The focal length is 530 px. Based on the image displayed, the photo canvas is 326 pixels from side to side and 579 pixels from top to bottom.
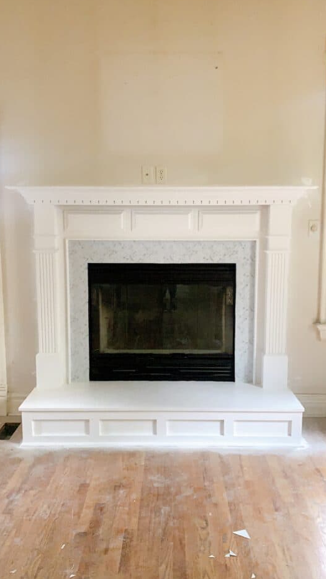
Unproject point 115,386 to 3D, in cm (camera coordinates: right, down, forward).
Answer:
(-30, 61, 332)

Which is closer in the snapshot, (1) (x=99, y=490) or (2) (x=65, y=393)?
(1) (x=99, y=490)

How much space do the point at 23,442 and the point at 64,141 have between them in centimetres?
179

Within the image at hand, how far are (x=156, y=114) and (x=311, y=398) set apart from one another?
2039 millimetres

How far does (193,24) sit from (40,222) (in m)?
1.46

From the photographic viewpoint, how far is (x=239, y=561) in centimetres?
206

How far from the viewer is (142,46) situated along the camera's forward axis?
10.1ft

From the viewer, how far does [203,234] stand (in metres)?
3.22

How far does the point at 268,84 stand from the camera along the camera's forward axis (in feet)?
10.3

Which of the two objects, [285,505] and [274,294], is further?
[274,294]

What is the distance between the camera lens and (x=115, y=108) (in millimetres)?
3144

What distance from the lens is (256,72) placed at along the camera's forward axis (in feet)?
10.2

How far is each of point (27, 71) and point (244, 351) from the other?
7.08 feet

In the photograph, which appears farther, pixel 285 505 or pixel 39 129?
pixel 39 129

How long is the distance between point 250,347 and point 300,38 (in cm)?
187

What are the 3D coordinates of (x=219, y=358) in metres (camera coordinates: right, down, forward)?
(0.36, 0.44, 3.40)

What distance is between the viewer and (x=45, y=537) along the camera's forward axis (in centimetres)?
221

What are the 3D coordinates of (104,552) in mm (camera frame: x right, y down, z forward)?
(-232, 1048, 2110)

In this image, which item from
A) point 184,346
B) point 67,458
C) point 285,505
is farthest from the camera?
point 184,346

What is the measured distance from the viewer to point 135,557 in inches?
81.9

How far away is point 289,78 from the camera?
3.12 metres

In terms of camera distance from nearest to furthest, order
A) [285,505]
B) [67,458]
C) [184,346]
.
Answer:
[285,505]
[67,458]
[184,346]

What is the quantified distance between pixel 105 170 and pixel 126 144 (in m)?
0.20
